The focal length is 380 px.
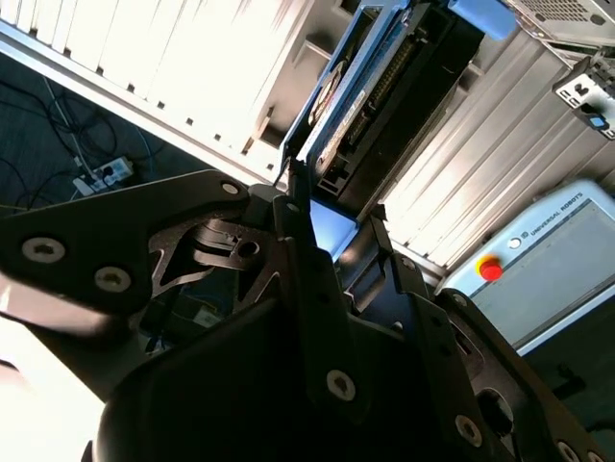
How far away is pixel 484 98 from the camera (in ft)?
1.549

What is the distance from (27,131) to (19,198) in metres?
0.287

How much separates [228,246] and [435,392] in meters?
0.063

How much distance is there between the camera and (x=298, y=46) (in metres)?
0.439

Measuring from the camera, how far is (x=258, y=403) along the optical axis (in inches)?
2.48

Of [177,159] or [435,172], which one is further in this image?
[177,159]

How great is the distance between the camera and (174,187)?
0.319 feet

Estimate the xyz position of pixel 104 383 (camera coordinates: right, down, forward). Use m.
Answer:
(-0.033, 0.025, 0.061)

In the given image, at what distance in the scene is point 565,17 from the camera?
324mm

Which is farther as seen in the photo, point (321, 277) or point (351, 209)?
point (351, 209)

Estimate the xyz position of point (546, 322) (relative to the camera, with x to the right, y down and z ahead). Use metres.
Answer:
(0.394, 0.154, 0.618)

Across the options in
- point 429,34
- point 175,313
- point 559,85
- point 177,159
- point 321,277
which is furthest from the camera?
point 175,313

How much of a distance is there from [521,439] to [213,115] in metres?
0.475

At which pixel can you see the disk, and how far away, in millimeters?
[384,92], 129 millimeters

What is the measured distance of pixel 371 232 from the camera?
0.451ft

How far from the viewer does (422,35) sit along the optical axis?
4.81 inches

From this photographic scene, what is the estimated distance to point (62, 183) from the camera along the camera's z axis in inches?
55.79

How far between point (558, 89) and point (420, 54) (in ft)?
1.001
